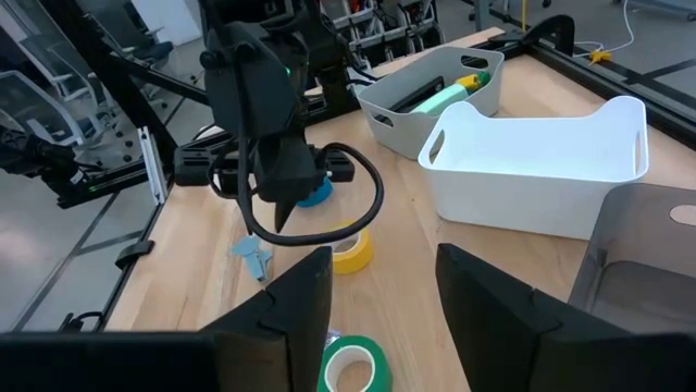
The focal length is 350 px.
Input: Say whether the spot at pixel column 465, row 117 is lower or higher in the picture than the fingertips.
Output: higher
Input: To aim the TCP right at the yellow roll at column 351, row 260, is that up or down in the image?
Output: down
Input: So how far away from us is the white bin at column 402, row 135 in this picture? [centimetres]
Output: approximately 49.4 centimeters
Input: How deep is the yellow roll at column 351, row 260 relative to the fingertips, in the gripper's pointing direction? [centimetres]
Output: approximately 23.7 centimeters
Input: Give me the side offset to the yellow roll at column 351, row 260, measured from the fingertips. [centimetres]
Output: left: 0.9 centimeters
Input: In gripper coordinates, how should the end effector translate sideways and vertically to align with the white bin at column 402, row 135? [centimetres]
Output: right: 6.2 centimeters, down: 3.6 centimeters
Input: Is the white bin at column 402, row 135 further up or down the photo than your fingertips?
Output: up
